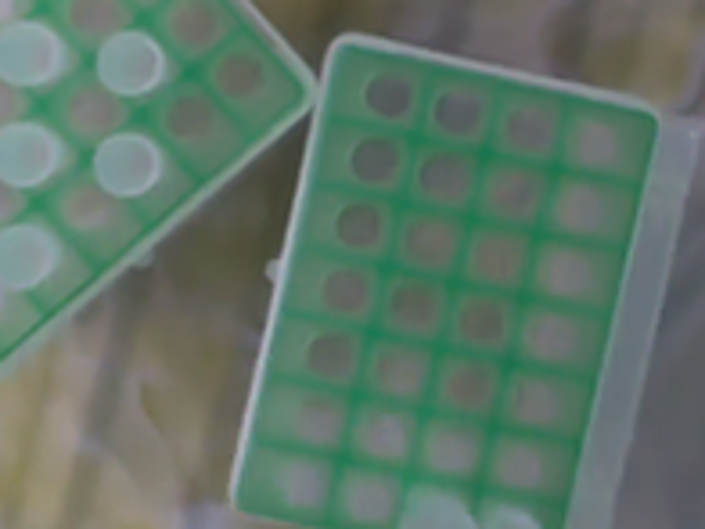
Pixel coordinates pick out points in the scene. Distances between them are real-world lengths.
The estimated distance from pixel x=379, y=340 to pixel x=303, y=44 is 6 inches.
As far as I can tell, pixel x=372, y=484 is 16 inches from the camera.
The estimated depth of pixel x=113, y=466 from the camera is 22 inches.
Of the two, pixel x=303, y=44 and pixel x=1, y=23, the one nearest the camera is pixel x=1, y=23.
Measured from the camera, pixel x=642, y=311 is 16 inches away.
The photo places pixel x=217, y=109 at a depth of 16 inches.
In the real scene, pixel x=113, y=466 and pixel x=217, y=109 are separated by 7 inches, point to point.
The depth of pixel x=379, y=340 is 16 inches.
